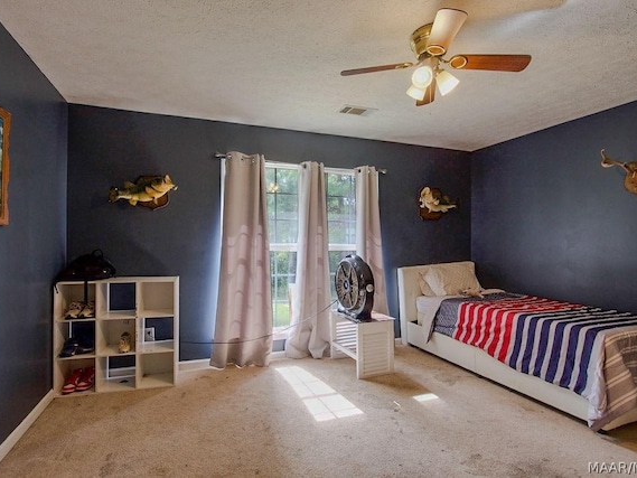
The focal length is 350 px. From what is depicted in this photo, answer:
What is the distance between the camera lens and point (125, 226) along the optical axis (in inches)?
121

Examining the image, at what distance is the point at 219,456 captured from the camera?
6.34ft

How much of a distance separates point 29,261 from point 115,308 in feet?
3.12

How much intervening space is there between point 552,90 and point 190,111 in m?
3.00

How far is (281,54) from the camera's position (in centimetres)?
220

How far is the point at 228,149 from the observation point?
134 inches

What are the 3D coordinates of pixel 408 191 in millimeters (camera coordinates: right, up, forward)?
(1070, 566, 4231)

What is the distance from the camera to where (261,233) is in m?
3.40

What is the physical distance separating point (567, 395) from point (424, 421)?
993mm

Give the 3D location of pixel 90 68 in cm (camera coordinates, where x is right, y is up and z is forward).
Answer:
(-157, 117, 234)

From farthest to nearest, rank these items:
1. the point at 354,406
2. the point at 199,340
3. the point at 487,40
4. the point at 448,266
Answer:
the point at 448,266
the point at 199,340
the point at 354,406
the point at 487,40

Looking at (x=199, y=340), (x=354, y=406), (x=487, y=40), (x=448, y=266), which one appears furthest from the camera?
(x=448, y=266)

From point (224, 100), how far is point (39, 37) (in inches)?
48.6

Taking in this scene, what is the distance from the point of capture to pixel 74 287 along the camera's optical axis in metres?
2.84

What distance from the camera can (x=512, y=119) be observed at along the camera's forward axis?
11.3 ft

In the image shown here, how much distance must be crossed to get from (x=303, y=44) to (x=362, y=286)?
6.38 ft

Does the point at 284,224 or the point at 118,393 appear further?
the point at 284,224

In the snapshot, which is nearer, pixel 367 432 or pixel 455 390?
pixel 367 432

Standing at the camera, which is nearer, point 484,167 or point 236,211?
point 236,211

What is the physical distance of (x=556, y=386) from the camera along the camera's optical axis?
2487 mm

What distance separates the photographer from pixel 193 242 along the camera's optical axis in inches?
129

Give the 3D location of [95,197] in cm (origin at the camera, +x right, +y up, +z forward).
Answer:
(-196, 36, 298)

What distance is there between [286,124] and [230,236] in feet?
4.16
